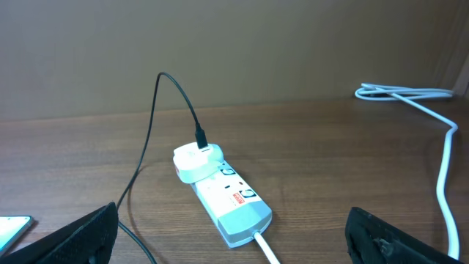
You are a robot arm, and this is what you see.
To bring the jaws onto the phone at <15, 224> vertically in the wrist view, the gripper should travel 17 cm down.
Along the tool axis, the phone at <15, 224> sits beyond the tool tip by 16 cm.
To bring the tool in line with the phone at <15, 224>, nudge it left.
